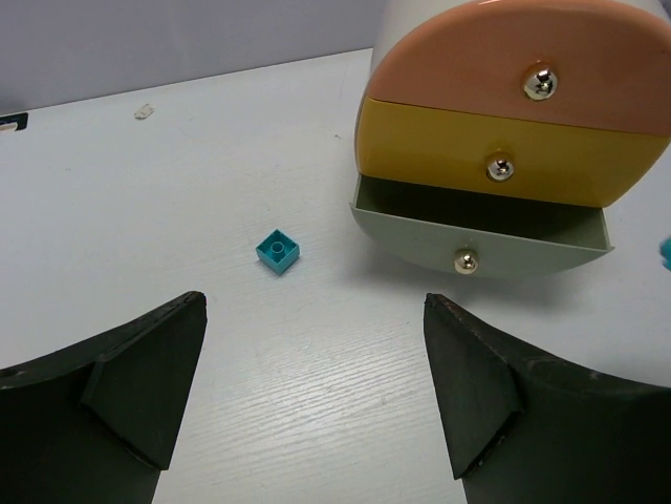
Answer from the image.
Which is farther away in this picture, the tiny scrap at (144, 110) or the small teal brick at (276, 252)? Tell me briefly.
the tiny scrap

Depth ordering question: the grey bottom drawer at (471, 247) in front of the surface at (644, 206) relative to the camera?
Yes

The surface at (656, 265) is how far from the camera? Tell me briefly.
The camera is 431 millimetres from the surface at (656, 265).

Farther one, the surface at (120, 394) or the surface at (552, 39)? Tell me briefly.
Probably the surface at (552, 39).

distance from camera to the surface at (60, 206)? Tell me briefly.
That's 475 millimetres.

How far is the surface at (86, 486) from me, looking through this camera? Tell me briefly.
About 80 millimetres.

